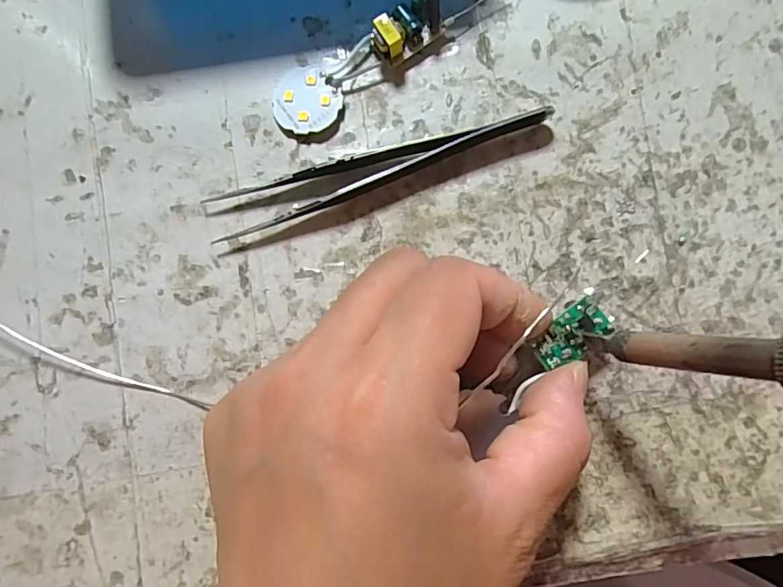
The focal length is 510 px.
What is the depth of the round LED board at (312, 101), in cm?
16.9
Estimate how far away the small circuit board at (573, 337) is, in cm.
14.8
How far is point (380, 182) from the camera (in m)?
0.160
